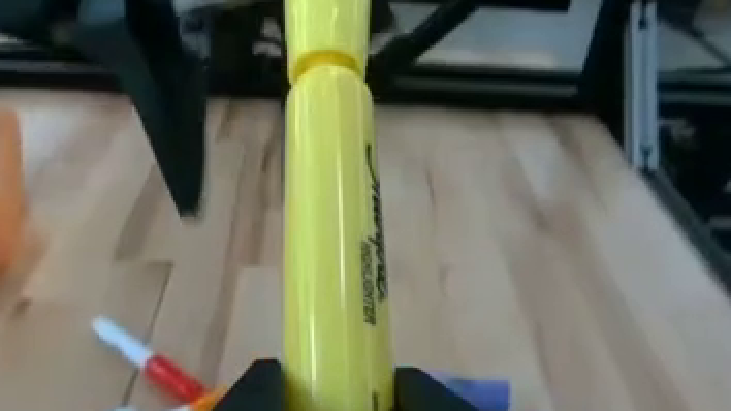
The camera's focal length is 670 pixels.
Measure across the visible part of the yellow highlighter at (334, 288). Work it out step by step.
Physical size ≈ 1.6 cm
Edge pixels: (285, 289), (386, 288)
Size in pixels = sqrt((386 - 285)^2 + (289 - 288)^2) = 101 px
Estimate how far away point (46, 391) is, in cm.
34.8
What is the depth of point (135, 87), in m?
0.240
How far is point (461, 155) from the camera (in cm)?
57.5
